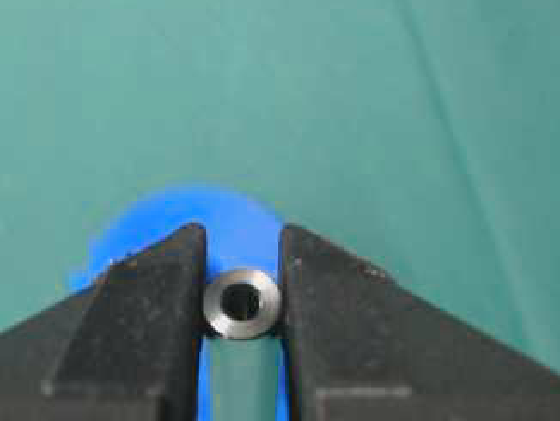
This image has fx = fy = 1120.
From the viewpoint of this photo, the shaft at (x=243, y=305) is 148 millimetres away.
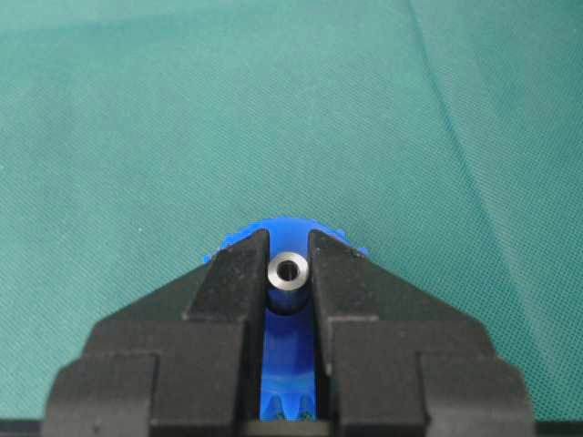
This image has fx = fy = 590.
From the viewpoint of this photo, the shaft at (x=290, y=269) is 149 millimetres away.
